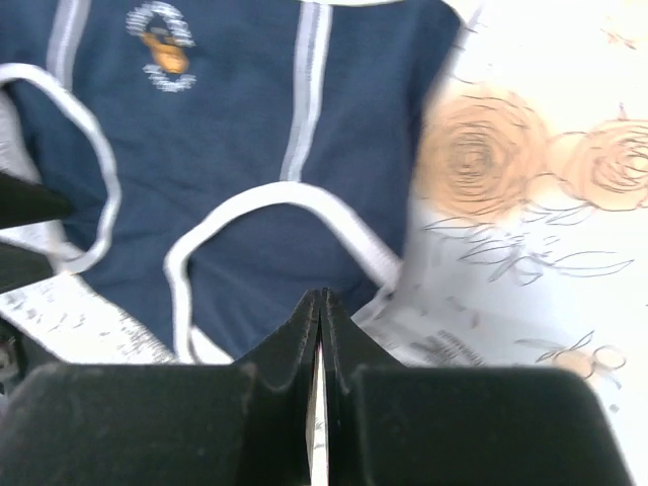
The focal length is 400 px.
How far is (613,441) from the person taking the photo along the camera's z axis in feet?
0.10

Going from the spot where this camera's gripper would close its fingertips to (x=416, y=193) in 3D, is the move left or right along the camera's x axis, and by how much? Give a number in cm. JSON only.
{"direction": "right", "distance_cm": 3.5}

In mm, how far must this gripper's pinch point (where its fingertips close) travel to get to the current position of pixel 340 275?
21

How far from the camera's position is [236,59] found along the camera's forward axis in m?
0.17

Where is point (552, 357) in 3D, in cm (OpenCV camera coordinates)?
(7.9, 3.8, 13.6)

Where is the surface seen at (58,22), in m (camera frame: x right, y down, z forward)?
(-0.143, -0.120, 0.211)

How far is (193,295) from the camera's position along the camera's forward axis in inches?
8.62

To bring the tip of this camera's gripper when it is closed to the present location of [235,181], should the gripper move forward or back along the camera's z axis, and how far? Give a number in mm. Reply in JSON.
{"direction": "forward", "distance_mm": 36}

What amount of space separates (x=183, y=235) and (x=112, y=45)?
102 mm

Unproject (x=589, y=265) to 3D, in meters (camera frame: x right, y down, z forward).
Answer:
(0.083, 0.006, 0.123)

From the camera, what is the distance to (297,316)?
0.374ft

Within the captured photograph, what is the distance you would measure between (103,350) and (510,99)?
1.028ft

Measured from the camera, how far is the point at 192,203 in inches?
8.00

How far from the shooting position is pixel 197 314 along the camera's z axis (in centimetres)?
22.2

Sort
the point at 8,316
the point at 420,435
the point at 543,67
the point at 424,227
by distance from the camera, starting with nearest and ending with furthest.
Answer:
the point at 420,435 → the point at 543,67 → the point at 424,227 → the point at 8,316

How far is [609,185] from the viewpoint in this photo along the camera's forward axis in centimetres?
11.6

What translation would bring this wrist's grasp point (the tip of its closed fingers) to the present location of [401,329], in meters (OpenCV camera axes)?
(0.033, 0.015, 0.015)

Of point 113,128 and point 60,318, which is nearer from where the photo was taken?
point 113,128

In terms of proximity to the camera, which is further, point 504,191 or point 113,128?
point 113,128

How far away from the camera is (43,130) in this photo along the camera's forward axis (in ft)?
0.80

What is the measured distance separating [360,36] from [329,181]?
52mm

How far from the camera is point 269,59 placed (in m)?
0.16

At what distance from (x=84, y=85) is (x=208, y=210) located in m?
0.10

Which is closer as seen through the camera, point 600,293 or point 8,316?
point 600,293

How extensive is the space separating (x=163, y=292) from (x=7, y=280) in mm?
74

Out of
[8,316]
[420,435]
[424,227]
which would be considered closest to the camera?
[420,435]

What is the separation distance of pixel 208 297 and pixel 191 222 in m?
0.04
